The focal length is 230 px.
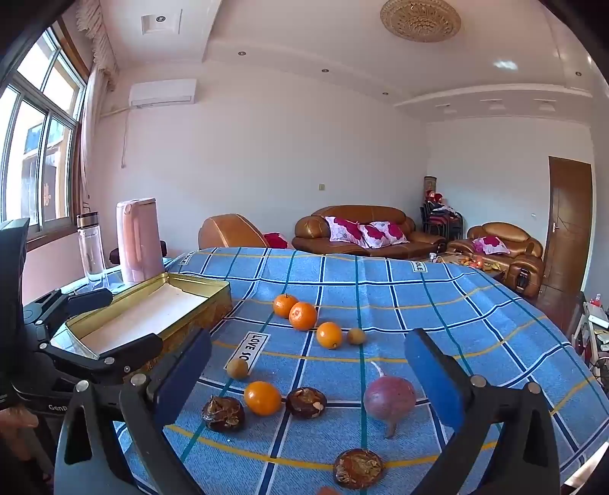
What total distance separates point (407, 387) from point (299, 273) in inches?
15.12

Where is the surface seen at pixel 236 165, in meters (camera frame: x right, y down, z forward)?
(-0.827, -1.123, 2.474)

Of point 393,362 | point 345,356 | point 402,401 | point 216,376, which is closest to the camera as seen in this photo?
point 402,401

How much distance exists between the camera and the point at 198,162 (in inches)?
88.65

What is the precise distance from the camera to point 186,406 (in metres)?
0.193

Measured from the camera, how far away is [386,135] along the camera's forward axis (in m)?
3.397

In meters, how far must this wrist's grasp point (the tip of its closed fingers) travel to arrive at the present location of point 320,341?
0.202

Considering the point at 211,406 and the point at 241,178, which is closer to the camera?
the point at 211,406

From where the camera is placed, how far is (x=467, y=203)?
3396mm

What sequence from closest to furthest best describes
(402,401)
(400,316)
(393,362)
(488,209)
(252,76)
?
(402,401) < (393,362) < (400,316) < (252,76) < (488,209)

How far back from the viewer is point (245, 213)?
8.781 ft

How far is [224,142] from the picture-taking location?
232.7cm

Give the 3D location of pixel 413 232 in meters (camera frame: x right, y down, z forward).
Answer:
(1.639, -0.455, 3.340)

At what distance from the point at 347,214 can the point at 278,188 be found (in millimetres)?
984

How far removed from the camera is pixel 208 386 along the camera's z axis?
23.0 centimetres

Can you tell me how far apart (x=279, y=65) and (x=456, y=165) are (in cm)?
347.4

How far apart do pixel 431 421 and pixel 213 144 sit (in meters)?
2.845

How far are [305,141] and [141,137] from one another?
2.066m

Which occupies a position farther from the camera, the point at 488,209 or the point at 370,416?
the point at 488,209

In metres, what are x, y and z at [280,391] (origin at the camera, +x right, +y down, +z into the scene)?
(-0.030, 0.146, 0.234)

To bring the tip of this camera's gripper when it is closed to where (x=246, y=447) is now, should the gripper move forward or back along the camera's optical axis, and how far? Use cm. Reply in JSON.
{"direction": "forward", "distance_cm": 2.7}

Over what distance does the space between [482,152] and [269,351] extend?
15.063 ft

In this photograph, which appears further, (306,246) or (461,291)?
(306,246)

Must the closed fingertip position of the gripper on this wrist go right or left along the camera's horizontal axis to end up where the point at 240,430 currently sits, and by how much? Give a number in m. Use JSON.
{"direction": "left", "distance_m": 0.065}

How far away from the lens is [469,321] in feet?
1.069

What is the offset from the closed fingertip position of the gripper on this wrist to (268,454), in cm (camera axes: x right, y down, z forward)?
(-3.5, 13.3, 2.3)

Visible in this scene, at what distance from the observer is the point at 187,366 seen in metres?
0.078
